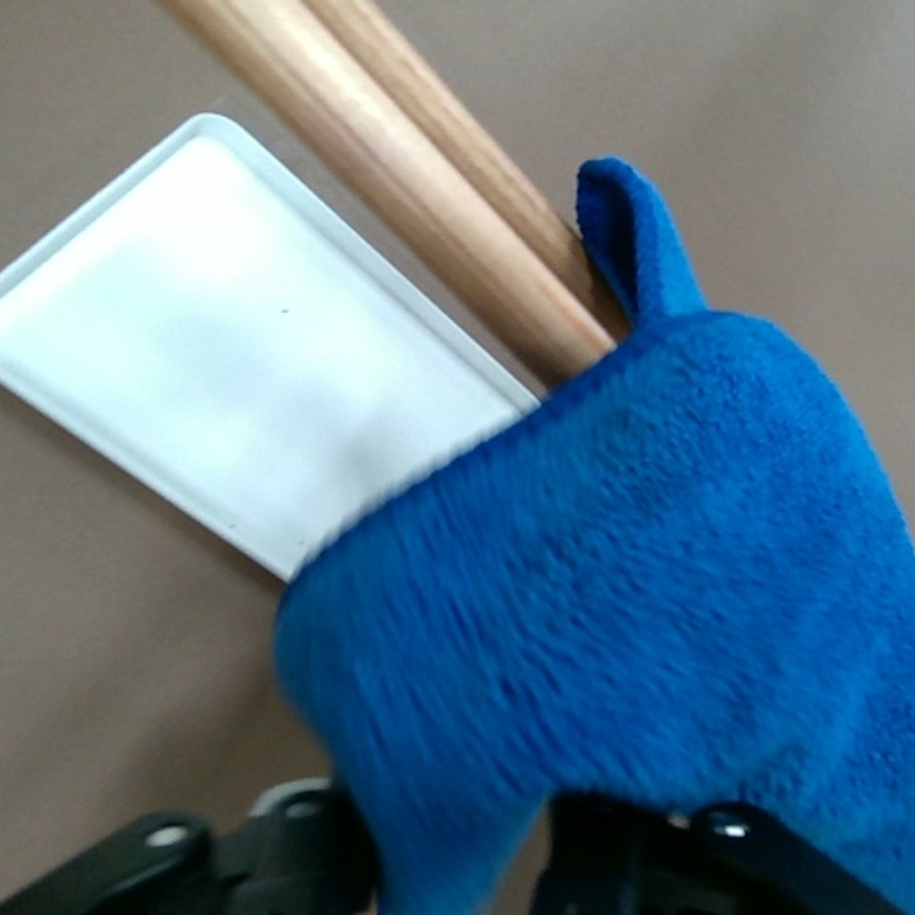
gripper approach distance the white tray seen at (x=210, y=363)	6.1 cm
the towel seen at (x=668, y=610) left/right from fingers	Right: 3.1 cm
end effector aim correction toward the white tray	Left: 8.1 cm and up: 8.8 cm
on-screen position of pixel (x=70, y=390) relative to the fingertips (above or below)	Above
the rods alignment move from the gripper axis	Left: 0.5 cm and up: 11.0 cm
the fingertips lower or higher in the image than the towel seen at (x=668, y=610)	Lower
